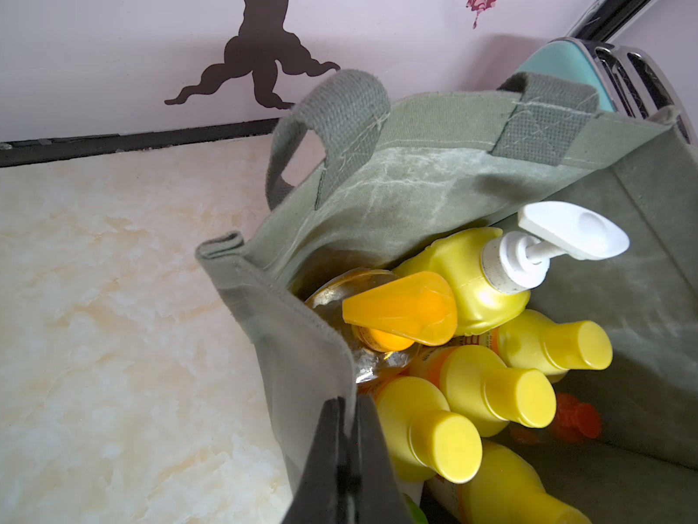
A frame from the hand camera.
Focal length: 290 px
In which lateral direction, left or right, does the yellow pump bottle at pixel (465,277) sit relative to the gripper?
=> right
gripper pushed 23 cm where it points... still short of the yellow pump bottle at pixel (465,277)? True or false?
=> false
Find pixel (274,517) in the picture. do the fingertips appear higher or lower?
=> higher
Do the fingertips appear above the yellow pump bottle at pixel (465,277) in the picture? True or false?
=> false
